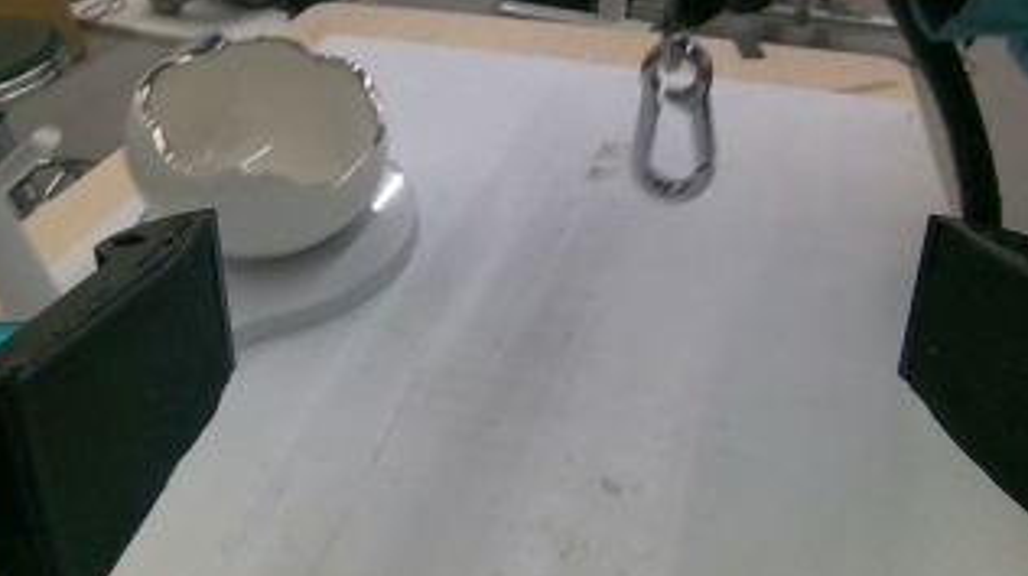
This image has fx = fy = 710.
Along the camera's viewing axis, the white bowl seen at [258, 144] is 42.7 centimetres out.
From the image, the width of the white bowl seen at [258, 144] is estimated at 12.4 centimetres.
